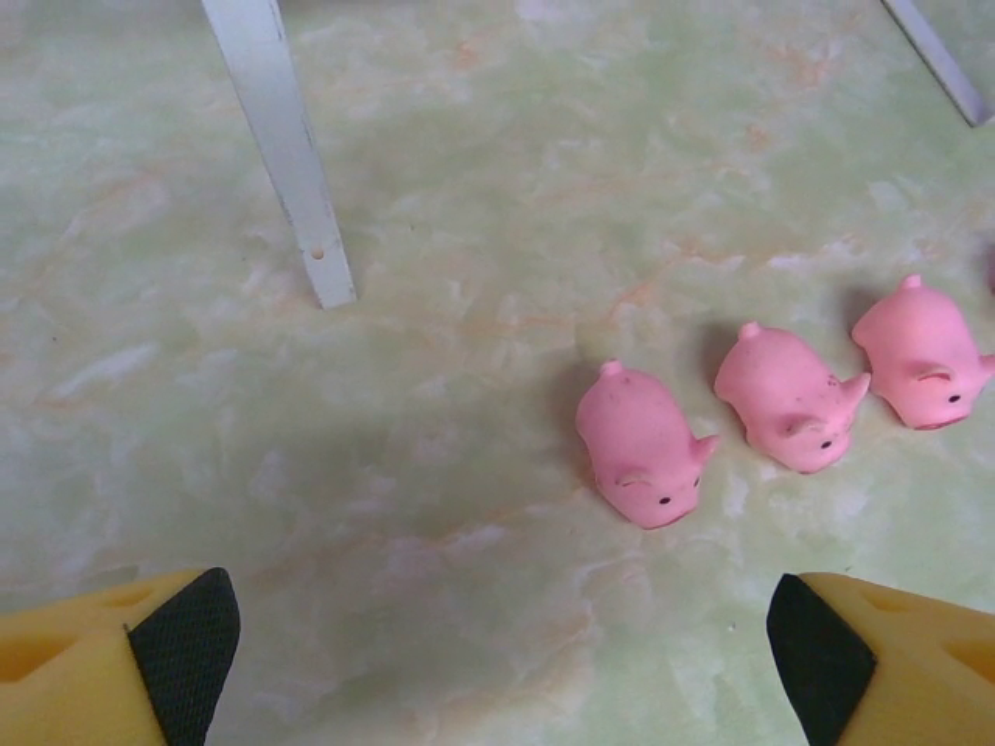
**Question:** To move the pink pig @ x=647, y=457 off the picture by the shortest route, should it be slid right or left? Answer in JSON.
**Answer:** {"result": "right"}

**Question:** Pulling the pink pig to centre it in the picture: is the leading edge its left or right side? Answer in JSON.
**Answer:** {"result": "left"}

